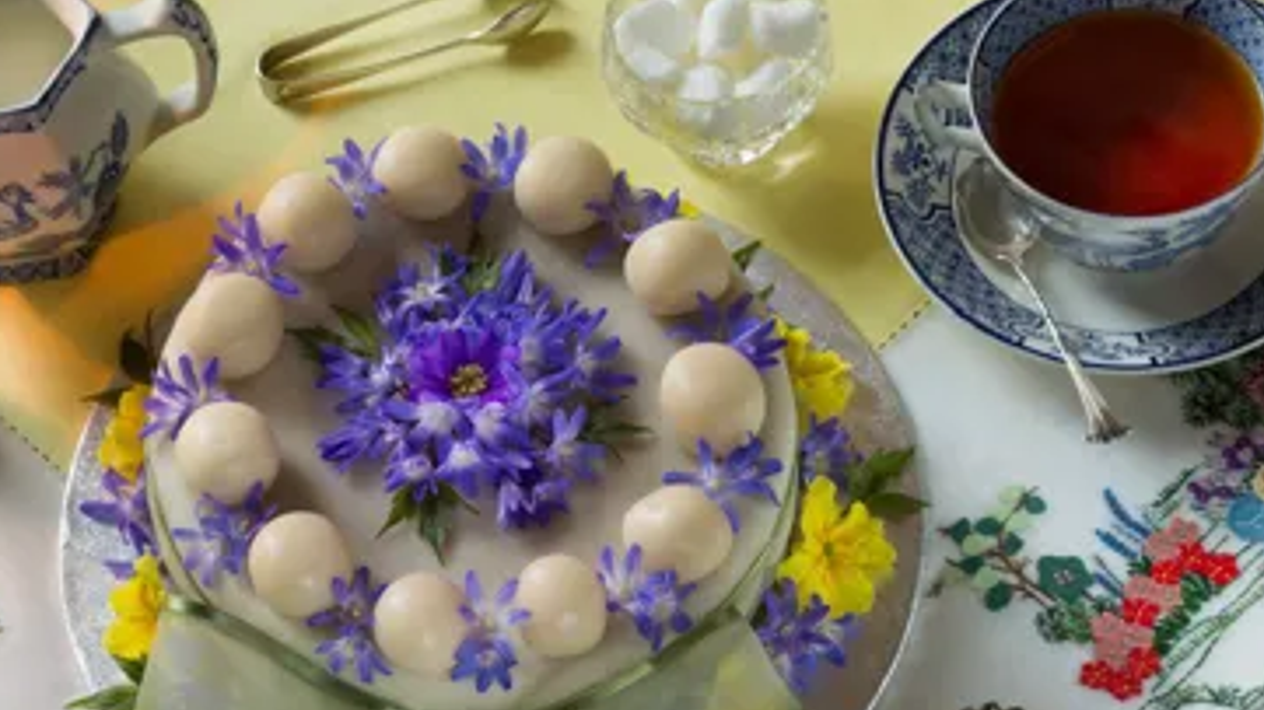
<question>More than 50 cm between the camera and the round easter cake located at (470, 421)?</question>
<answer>Yes</answer>
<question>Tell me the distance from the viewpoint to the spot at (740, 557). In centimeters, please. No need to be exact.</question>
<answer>95</answer>
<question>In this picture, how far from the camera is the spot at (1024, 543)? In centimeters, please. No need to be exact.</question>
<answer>105</answer>
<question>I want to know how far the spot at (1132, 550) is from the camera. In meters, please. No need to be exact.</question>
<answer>1.04</answer>
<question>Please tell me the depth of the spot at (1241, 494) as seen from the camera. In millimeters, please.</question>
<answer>1047</answer>
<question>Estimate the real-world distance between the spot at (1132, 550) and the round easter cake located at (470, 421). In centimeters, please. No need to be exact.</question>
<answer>23</answer>
